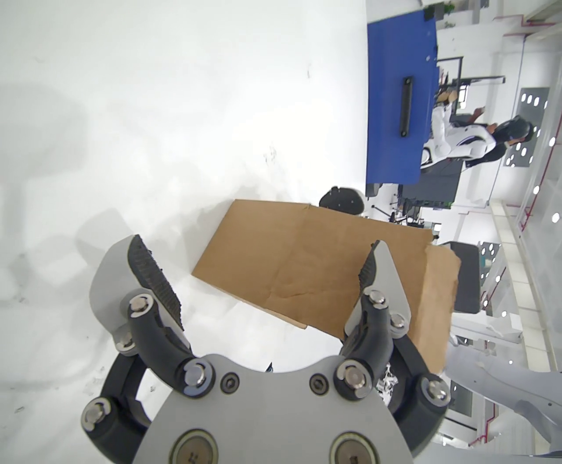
Question: Camera distance of the surface at x=246, y=217?
Answer: about 180 millimeters

Question: Tell me how far into the scene the surface at x=388, y=148 sits, measured from the camera.
Answer: about 544 millimeters

Question: Find the distance between the surface at x=246, y=217 and the surface at x=388, y=148.
Answer: about 536 millimeters

Question: Depth of the surface at x=110, y=257 from the viewer?
Answer: about 85 millimeters

Question: how far away is the surface at x=502, y=274 from the surface at x=71, y=189
Answer: about 7498 millimeters

Question: For this image, determine the depth of the surface at x=71, y=189.
Answer: about 105 millimeters

